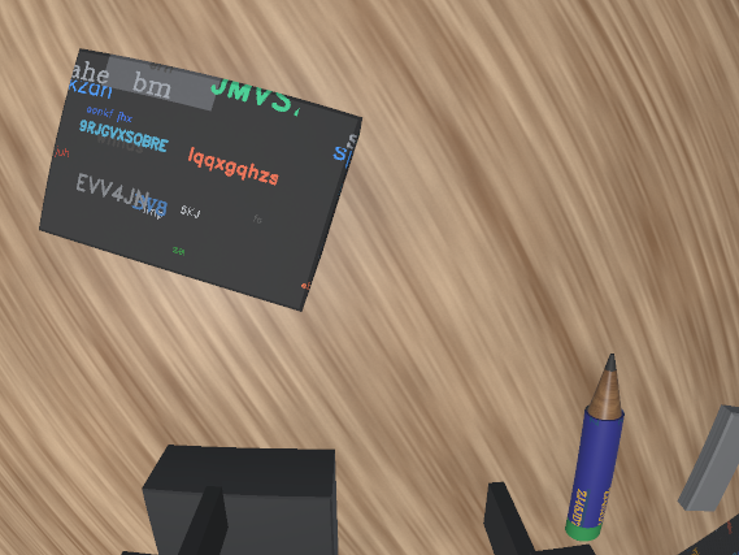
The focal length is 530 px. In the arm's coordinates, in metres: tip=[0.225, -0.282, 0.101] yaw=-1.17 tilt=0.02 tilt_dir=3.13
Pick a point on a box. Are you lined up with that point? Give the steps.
Box: at (263, 523)
Going straight down, the gripper lands at: (355, 400)
Error right in the image: about -0.035 m
Error up in the image: about -0.034 m
Image right, in the arm's axes = (cos(yaw), sin(yaw)) = (cos(-1.17), sin(-1.17)) = (0.390, -0.921)
Image up, in the arm's axes = (-sin(yaw), cos(yaw)) = (0.921, 0.390)
Move = error right * image right + error up * image up = -0.035 * (0.390, -0.921) + (-0.034) * (0.921, 0.390) = (-0.045, 0.019) m
Target = tip + move = (0.225, -0.282) + (-0.045, 0.019) = (0.180, -0.263) m
Length of the move = sqrt((-0.045)^2 + 0.019^2) = 0.049 m
Lined up (within 0.02 m)? 0.049 >= 0.02, so no
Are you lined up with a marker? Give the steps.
Marker: at (596, 458)
Going straight down, the gripper lands at: (355, 400)
Error right in the image: about 0.101 m
Error up in the image: about -0.023 m
Image right, in the arm's axes = (cos(yaw), sin(yaw)) = (cos(-1.17), sin(-1.17)) = (0.390, -0.921)
Image up, in the arm's axes = (-sin(yaw), cos(yaw)) = (0.921, 0.390)
Move = error right * image right + error up * image up = 0.101 * (0.390, -0.921) + (-0.023) * (0.921, 0.390) = (0.018, -0.102) m
Target = tip + move = (0.225, -0.282) + (0.018, -0.102) = (0.243, -0.384) m
Length of the move = sqrt(0.018^2 + (-0.102)^2) = 0.104 m
Lined up (within 0.02 m)? 0.104 >= 0.02, so no
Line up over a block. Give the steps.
Block: at (718, 458)
Going straight down, the gripper lands at: (355, 400)
Error right in the image: about 0.176 m
Error up in the image: about -0.036 m
Image right, in the arm's axes = (cos(yaw), sin(yaw)) = (cos(-1.17), sin(-1.17)) = (0.390, -0.921)
Image up, in the arm's axes = (-sin(yaw), cos(yaw)) = (0.921, 0.390)
Move = error right * image right + error up * image up = 0.176 * (0.390, -0.921) + (-0.036) * (0.921, 0.390) = (0.035, -0.176) m
Target = tip + move = (0.225, -0.282) + (0.035, -0.176) = (0.260, -0.458) m
Length of the move = sqrt(0.035^2 + (-0.176)^2) = 0.179 m
Lined up to begin with (within 0.02 m)? 0.179 >= 0.02, so no
